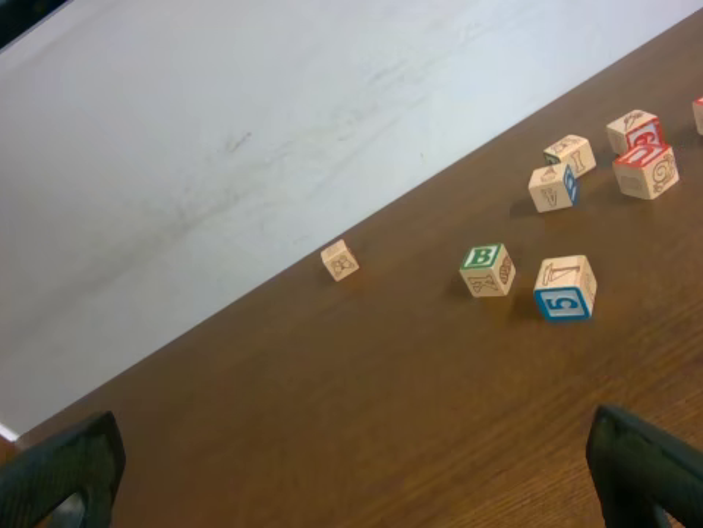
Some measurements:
* **width of the butterfly block located at <489, 272>:** 0.04 m
* **the butterfly block located at <489, 272> observed depth:** 0.36 m
